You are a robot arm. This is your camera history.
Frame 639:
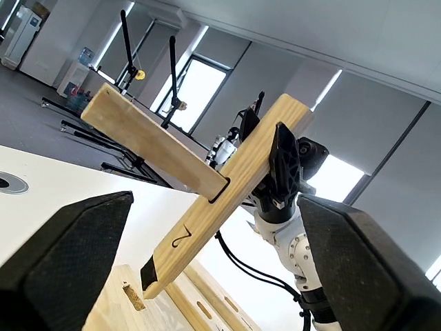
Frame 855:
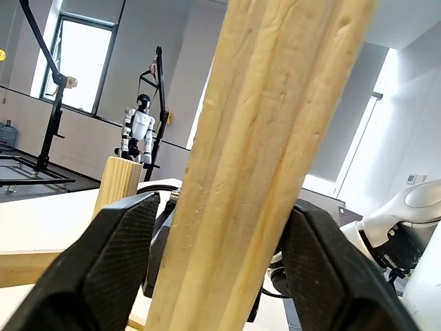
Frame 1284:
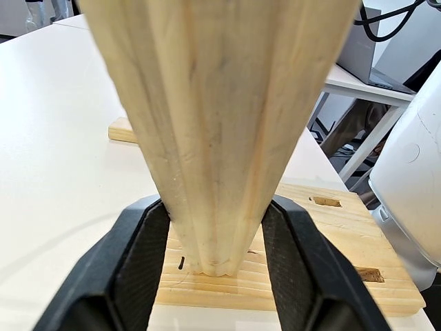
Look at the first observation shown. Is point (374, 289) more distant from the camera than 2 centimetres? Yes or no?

Yes

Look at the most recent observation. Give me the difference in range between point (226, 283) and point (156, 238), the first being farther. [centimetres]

6.0 centimetres more distance.

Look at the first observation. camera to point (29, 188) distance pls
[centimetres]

The depth is 33.5 centimetres.

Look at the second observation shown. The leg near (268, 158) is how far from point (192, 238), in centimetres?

About 4.3 centimetres.

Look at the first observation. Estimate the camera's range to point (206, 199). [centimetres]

About 19.4 centimetres.

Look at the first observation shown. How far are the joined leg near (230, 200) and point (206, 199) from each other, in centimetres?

It's about 2.3 centimetres.

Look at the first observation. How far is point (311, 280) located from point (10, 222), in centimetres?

Approximately 39.3 centimetres.

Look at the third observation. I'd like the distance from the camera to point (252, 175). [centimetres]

That's 6.3 centimetres.

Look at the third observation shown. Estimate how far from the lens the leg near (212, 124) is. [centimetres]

About 5.1 centimetres from the camera.

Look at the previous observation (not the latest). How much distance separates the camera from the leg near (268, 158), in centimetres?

It's 7.2 centimetres away.

